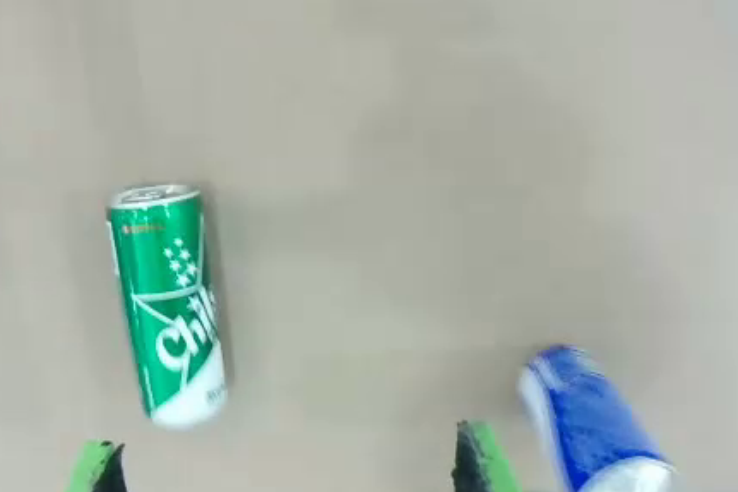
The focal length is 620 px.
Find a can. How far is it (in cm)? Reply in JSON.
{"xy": [156, 220], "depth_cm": 30.2}
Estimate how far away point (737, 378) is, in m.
0.355
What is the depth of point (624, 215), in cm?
32.8
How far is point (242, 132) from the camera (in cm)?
32.7
